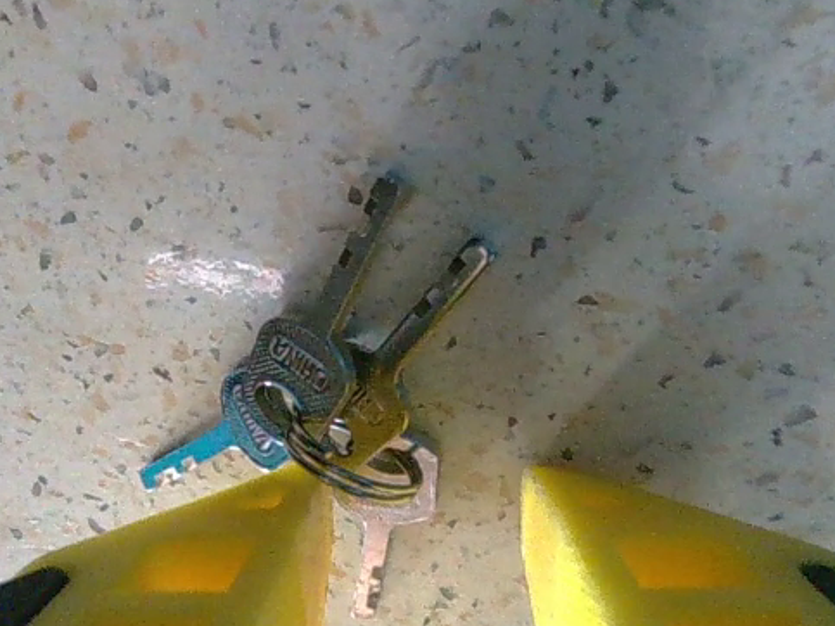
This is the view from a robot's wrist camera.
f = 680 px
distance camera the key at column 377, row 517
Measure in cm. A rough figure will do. about 10 cm
